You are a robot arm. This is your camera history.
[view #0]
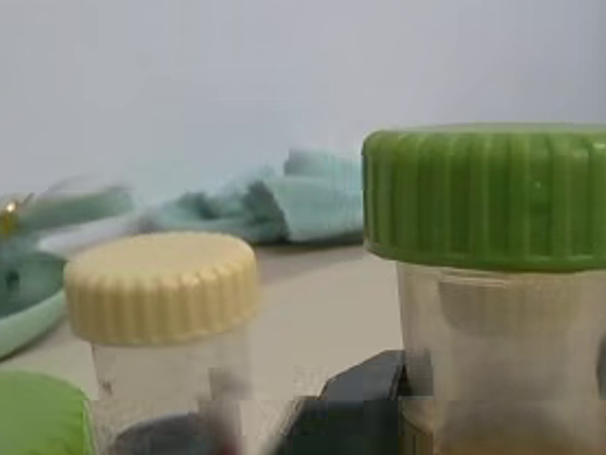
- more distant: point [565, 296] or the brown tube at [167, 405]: The brown tube at [167, 405]
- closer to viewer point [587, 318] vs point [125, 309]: Point [587, 318]
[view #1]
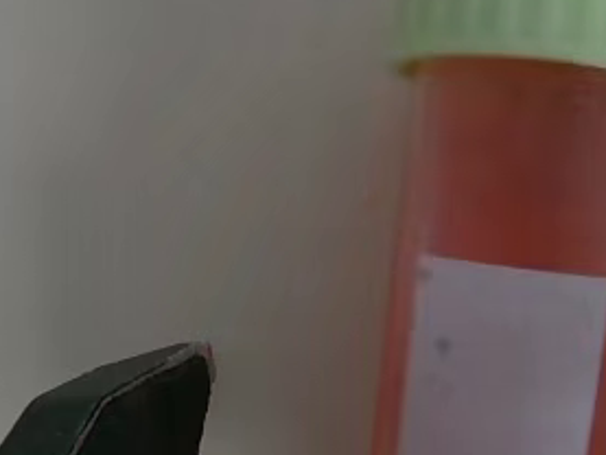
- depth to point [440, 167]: 8.6 cm
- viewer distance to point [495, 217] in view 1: 8.1 cm
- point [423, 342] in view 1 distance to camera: 8.6 cm
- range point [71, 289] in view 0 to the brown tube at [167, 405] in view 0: 2.6 cm
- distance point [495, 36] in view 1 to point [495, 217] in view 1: 1.7 cm
